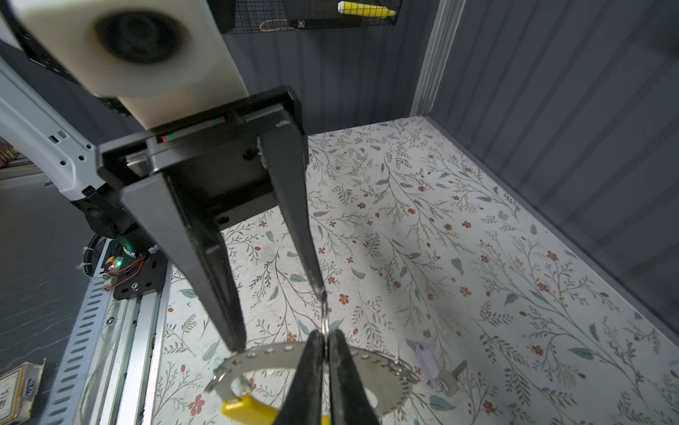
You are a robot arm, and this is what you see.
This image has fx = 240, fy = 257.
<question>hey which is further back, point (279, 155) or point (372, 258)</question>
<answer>Point (372, 258).</answer>
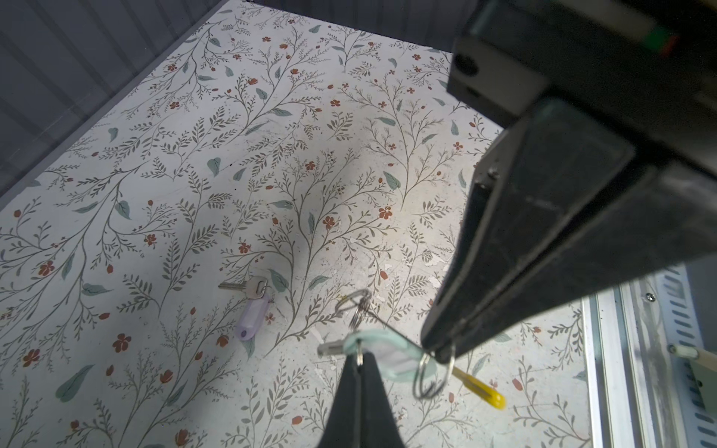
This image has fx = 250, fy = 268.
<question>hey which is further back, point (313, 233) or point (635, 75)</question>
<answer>Point (313, 233).</answer>
